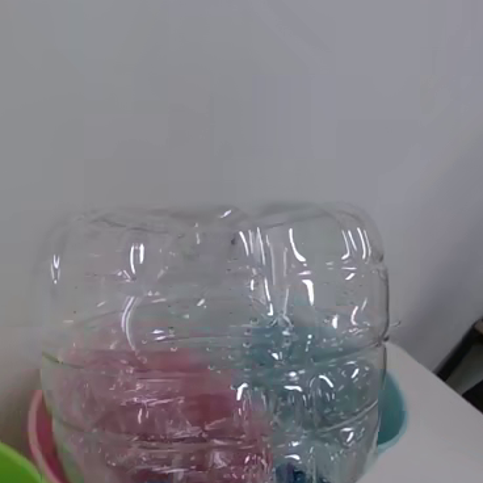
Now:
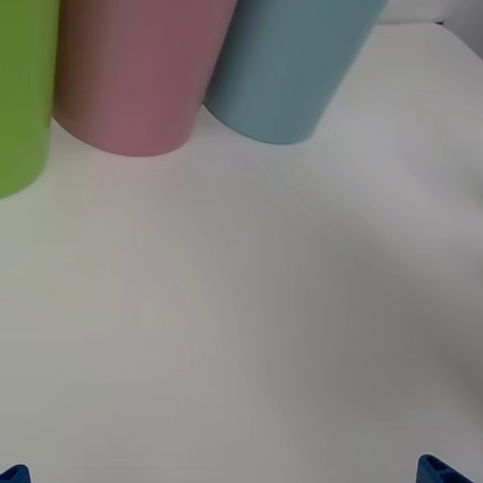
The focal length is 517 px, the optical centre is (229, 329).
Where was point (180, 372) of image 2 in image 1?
out of view
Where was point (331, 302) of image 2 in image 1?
out of view
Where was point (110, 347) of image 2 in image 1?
out of view
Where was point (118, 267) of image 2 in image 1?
out of view
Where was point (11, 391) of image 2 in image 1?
out of view
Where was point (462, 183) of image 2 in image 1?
out of view
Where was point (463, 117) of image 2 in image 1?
[433, 457]
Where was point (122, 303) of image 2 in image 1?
out of view
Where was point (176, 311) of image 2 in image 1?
out of view
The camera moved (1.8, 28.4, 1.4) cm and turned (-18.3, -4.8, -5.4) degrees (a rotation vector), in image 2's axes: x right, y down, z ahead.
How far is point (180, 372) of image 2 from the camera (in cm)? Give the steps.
Match in image 1: out of view, so can't triangulate
Depth ≈ 37.0 cm
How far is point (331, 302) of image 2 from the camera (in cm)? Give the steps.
Match in image 1: out of view, so can't triangulate
Depth ≈ 45.5 cm
